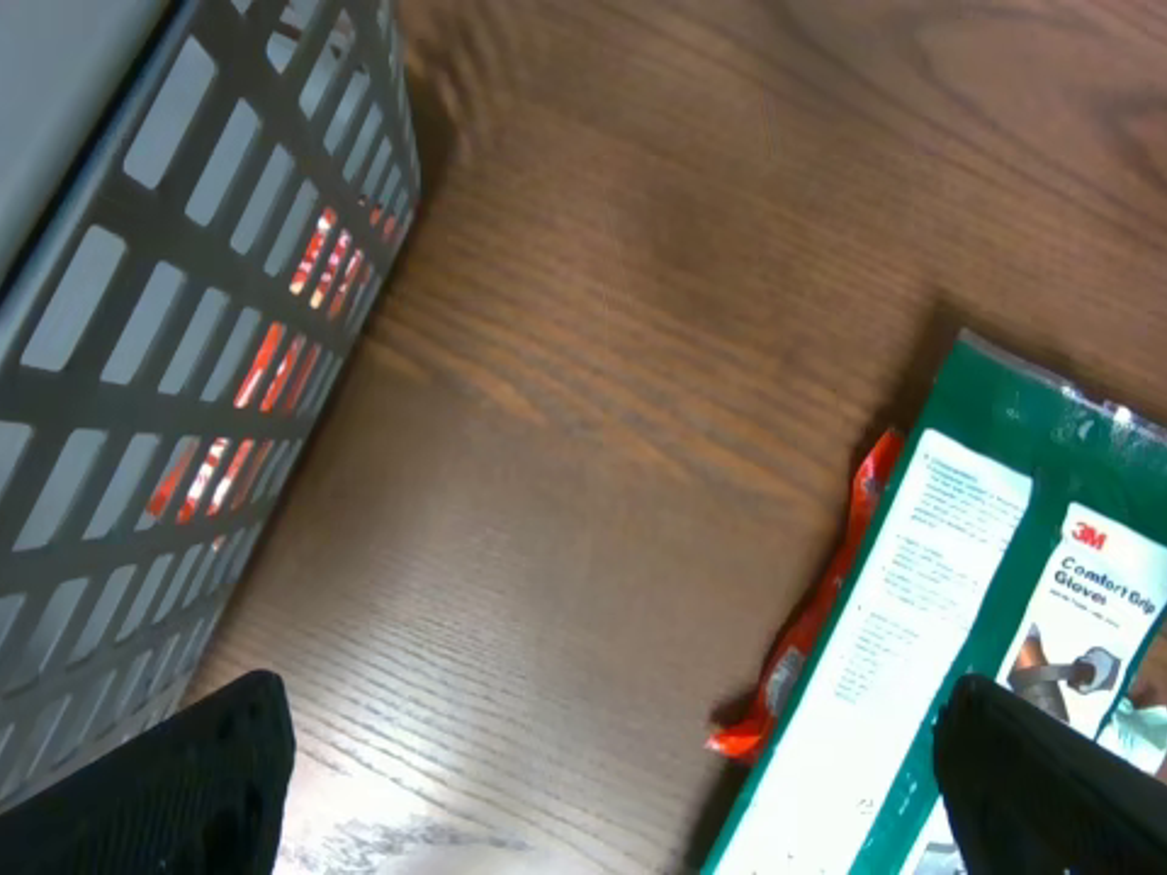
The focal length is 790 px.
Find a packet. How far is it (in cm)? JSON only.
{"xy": [740, 740], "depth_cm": 36.0}
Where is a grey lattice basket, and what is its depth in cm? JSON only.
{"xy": [59, 453], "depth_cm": 15.0}
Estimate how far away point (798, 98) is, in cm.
38.6
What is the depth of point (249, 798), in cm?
8.7
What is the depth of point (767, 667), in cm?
36.8
